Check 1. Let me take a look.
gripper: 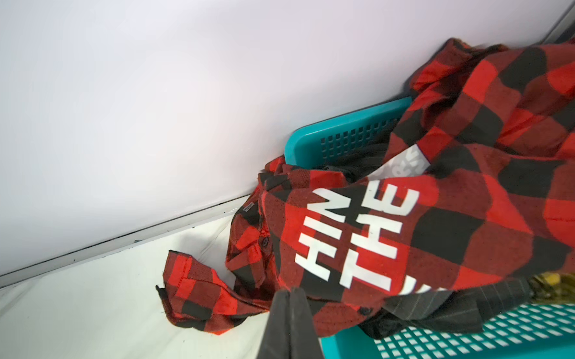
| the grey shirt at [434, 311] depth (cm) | 20.8 |
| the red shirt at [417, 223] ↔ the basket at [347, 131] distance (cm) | 15.6 |
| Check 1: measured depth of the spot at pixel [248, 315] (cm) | 29.1 |
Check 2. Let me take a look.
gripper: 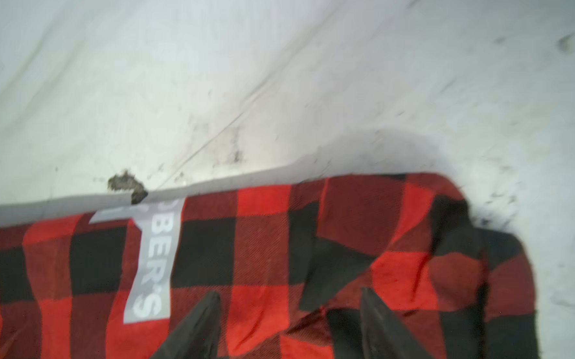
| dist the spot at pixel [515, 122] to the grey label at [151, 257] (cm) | 24.7 |
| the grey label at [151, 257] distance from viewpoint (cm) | 14.3 |
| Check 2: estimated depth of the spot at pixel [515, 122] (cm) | 13.7 |
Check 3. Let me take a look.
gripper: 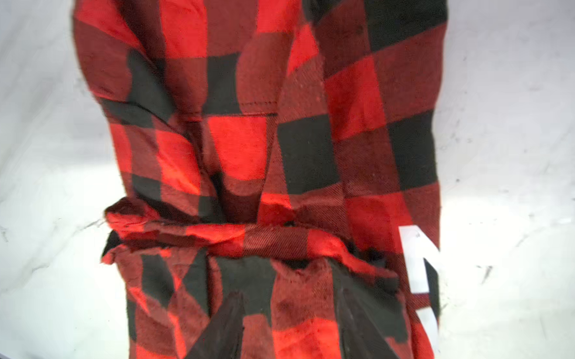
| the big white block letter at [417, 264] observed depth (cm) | 12.6 |
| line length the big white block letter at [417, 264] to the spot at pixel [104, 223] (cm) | 28.6 |
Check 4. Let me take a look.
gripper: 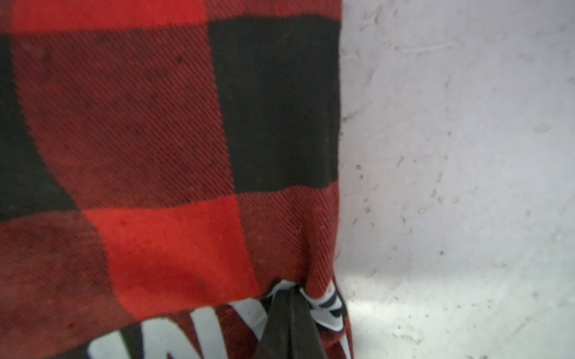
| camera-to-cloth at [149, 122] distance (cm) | 6.5 |
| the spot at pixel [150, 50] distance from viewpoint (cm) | 6.1 |
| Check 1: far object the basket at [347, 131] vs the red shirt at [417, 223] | basket |
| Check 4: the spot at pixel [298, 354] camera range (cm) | 6.2 |
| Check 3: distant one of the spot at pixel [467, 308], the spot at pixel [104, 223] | spot at pixel [104, 223] |
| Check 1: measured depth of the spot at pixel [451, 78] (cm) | 24.3 |
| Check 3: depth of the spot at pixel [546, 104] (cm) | 10.6 |
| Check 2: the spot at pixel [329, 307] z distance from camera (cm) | 15.6 |
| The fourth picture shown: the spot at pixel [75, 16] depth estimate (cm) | 5.8 |
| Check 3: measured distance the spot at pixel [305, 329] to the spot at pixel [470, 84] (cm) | 15.2 |
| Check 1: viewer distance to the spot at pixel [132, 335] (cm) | 32.9 |
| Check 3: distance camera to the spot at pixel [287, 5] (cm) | 10.9 |
